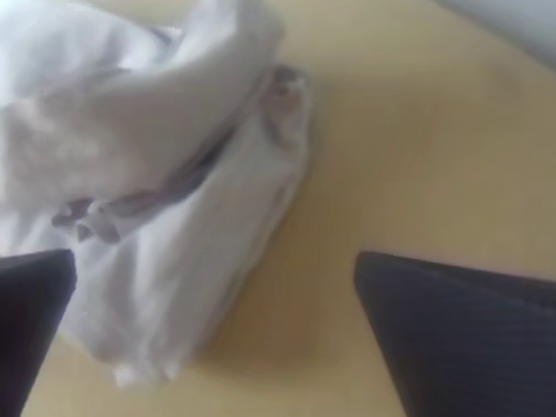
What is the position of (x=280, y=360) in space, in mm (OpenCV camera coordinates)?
(3, 90, 268)

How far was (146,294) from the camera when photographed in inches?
8.59

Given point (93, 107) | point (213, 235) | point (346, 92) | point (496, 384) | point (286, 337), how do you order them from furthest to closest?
point (346, 92)
point (286, 337)
point (213, 235)
point (93, 107)
point (496, 384)

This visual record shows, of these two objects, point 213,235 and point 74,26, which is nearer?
point 213,235

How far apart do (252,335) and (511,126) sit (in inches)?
9.77

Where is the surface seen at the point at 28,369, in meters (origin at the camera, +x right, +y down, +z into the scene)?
(-0.048, 0.034, 0.080)

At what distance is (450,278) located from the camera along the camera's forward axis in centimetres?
7.8

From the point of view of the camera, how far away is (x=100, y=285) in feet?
0.70

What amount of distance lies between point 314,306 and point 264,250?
1.82 inches

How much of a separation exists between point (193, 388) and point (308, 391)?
6.6cm

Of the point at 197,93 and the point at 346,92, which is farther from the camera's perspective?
the point at 346,92

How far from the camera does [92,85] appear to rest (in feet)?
0.66

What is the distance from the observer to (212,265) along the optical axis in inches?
9.44

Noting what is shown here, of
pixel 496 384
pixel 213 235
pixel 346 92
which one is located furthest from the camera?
pixel 346 92

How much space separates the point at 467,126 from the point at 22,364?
0.33 meters

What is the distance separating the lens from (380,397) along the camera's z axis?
10.44 inches

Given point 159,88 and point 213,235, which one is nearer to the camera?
point 159,88

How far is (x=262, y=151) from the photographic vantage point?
0.834 feet

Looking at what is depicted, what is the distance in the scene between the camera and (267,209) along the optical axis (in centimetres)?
26.8

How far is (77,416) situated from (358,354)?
0.564 ft

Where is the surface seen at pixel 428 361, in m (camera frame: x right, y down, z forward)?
(0.029, 0.030, 0.083)

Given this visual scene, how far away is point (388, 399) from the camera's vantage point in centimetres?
26.5

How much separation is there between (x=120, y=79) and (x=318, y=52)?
0.18m
